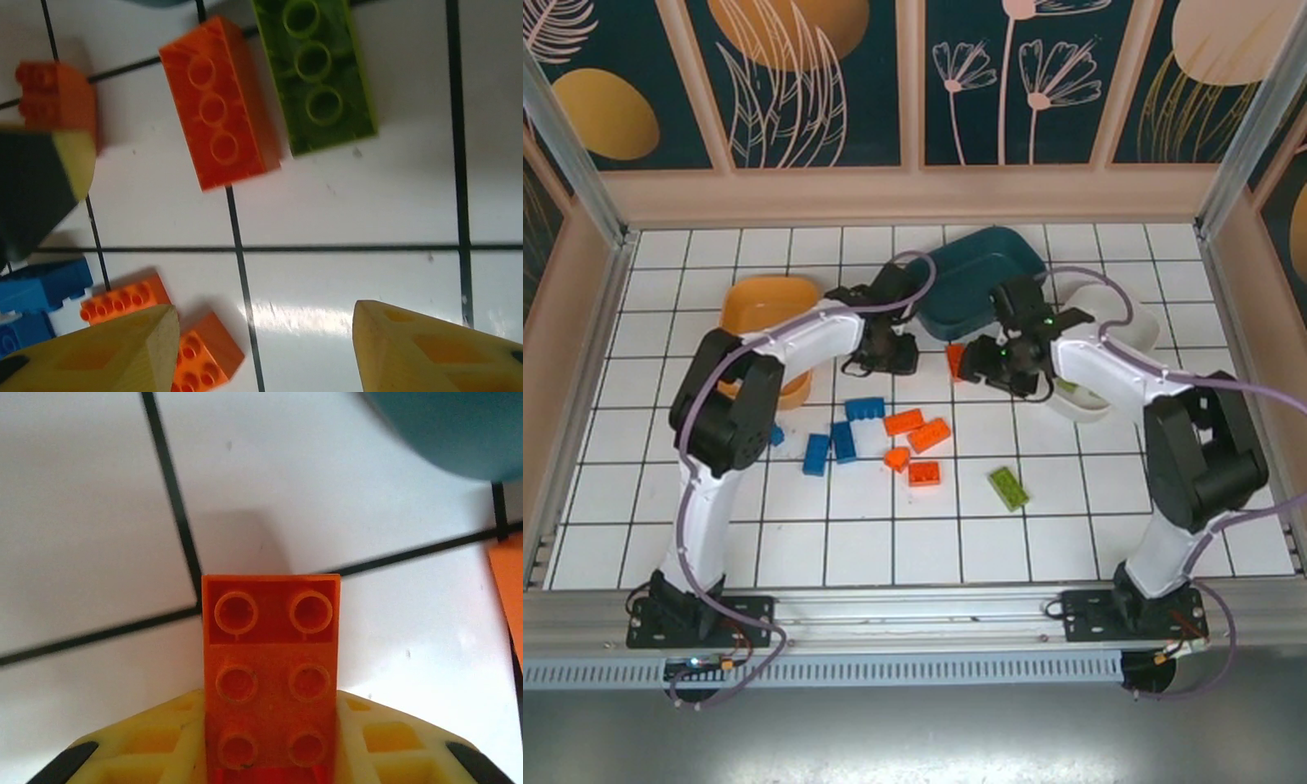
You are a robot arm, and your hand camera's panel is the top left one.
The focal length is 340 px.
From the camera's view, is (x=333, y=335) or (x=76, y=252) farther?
(x=76, y=252)

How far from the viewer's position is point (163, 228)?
0.187 meters

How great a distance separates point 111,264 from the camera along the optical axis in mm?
208

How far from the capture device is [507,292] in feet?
0.424

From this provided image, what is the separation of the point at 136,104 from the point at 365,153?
12.0 cm

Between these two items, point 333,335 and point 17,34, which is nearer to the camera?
point 333,335

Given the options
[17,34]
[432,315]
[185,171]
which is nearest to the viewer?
[432,315]

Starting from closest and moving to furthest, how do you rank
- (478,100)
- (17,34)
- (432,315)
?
(478,100)
(432,315)
(17,34)

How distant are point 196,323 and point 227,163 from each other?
3.69 inches

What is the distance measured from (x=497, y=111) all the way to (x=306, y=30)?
74mm

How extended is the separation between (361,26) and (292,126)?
0.048 m

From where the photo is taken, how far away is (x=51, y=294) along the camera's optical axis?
0.634 feet

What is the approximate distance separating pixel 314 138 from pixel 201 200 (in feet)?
0.240

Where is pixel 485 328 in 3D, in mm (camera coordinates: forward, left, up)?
(135, -90, -53)

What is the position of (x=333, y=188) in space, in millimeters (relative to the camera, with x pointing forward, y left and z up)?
(147, -31, 3)

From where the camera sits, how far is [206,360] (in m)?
0.168

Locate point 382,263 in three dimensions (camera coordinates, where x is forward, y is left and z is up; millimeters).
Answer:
(145, -52, -29)

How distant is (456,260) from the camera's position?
0.134 m

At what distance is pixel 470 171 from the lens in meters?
0.126

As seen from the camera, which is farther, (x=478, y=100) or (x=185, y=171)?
(x=185, y=171)

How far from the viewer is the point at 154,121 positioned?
17.5 cm

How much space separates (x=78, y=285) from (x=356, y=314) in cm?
18.8

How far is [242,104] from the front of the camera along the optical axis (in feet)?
0.430
